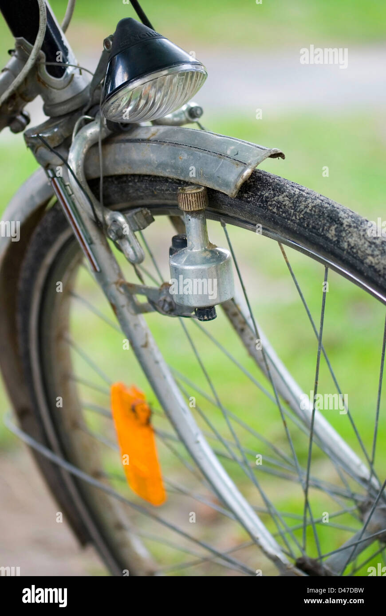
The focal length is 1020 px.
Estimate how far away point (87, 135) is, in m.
0.737
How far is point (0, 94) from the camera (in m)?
0.767
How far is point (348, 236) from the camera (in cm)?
64.0
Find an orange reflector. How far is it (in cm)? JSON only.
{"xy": [137, 443], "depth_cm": 88.4}
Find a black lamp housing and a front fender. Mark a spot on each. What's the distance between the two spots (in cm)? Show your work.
Black lamp housing: at (147, 75), depth ≈ 65.7 cm
Front fender: at (180, 157), depth ≈ 70.1 cm
Difference across the image ≈ 5.1 cm
Depth difference = 70.1 − 65.7 = 4.4 cm
Distance = √(difference across the image² + depth difference²) = √(5.1² + 4.4²) = 6.7 cm
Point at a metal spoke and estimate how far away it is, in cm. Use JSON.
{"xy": [270, 377], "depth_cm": 83.5}
